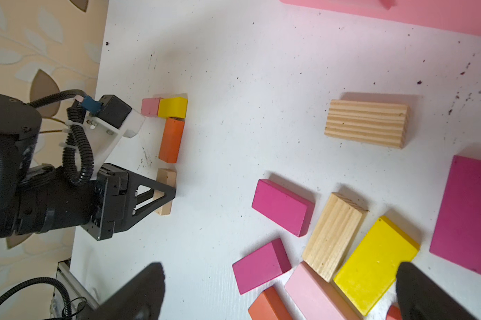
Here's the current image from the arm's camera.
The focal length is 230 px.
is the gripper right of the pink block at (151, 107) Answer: Yes.
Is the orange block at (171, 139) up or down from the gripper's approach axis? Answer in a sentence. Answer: To aim directly at the orange block at (171, 139), the end effector must shift, in its own frame, down.
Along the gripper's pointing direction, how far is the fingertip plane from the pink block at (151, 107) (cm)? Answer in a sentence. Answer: I'd say 30.8 centimetres.
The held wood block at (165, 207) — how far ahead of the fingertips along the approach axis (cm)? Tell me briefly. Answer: 19.7 centimetres ahead.
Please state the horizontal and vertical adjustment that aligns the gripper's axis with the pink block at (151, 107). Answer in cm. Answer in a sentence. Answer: The alignment correction needed for the pink block at (151, 107) in the tool frame is 20.9 centimetres left and 3.2 centimetres down.
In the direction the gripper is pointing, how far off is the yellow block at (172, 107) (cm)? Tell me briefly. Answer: About 27.4 centimetres.
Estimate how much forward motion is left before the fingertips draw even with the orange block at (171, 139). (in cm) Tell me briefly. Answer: The orange block at (171, 139): 24.3 centimetres.
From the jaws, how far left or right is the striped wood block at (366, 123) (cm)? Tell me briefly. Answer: 6.9 centimetres right or so.
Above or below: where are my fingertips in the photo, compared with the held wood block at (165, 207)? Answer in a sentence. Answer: In the photo, the fingertips are below the held wood block at (165, 207).
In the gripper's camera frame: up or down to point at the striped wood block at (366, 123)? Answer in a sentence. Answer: I'd say up.
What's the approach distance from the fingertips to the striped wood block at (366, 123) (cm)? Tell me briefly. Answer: Still 10.7 centimetres.
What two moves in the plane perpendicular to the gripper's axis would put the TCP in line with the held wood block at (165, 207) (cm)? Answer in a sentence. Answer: The gripper should go 16.0 centimetres left and 13.4 centimetres down.
